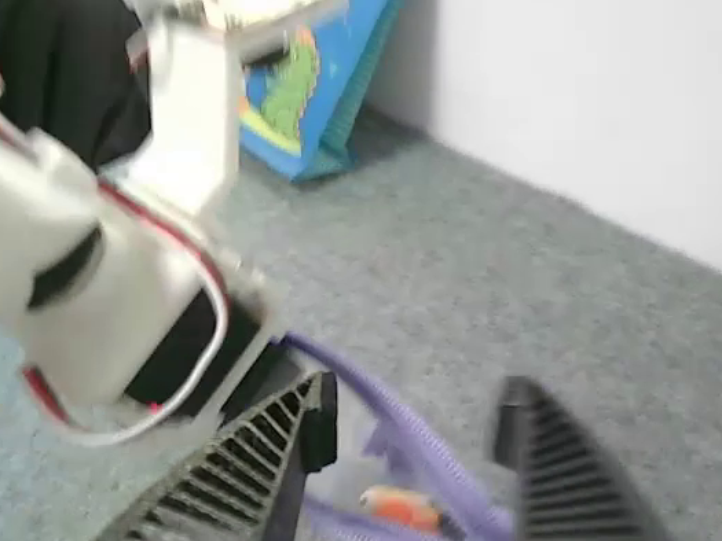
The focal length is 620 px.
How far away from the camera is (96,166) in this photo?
2.453 feet

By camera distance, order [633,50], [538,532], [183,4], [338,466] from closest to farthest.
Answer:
[538,532] < [183,4] < [338,466] < [633,50]

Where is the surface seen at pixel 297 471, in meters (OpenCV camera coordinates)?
(-0.011, 0.035, 0.108)

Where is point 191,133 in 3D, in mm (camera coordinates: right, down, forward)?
(-40, -32, 149)

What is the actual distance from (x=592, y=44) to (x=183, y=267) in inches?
17.41

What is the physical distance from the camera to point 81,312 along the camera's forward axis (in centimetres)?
14.1

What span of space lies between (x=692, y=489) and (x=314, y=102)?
43.4 centimetres

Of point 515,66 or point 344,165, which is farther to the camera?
point 344,165

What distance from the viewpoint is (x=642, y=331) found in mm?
445

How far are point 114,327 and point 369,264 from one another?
379 millimetres

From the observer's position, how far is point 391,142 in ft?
2.163

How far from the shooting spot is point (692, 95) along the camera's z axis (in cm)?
44.3

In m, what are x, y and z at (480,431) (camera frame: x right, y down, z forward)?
(0.076, 0.103, 0.392)

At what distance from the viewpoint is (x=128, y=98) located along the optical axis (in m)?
0.747

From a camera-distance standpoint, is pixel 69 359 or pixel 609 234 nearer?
pixel 69 359

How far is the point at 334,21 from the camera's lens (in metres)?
0.569

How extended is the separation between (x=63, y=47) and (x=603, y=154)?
2.148 ft

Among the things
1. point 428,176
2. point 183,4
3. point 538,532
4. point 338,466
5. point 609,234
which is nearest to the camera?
point 538,532

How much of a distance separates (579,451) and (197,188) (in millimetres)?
103

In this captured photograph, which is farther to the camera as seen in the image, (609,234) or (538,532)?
(609,234)

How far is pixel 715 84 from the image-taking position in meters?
0.428

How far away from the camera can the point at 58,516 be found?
370 mm

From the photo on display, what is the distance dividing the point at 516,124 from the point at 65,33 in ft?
1.872
